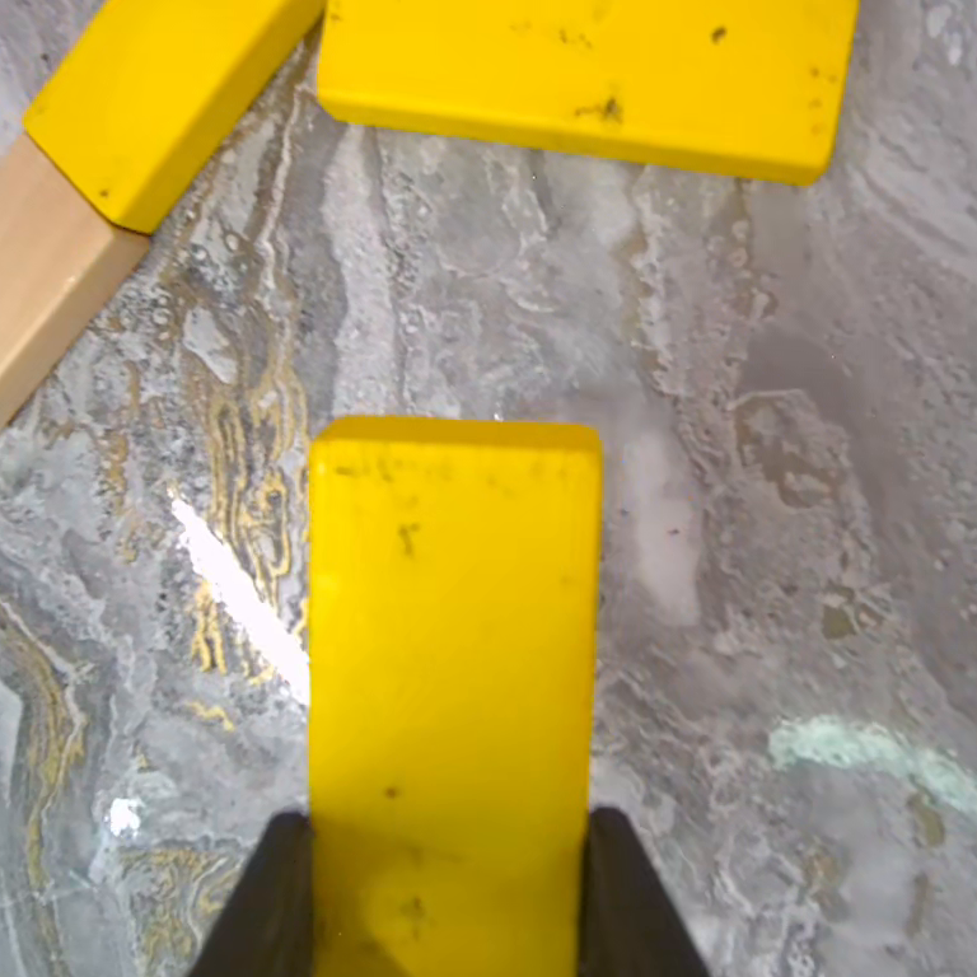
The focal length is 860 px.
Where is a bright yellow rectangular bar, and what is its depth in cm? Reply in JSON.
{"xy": [457, 513], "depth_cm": 8.5}
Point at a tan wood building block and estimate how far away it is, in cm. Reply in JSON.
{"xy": [24, 270], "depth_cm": 17.0}
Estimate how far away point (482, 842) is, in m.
0.09
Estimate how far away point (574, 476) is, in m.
0.08
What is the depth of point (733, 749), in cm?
15.5
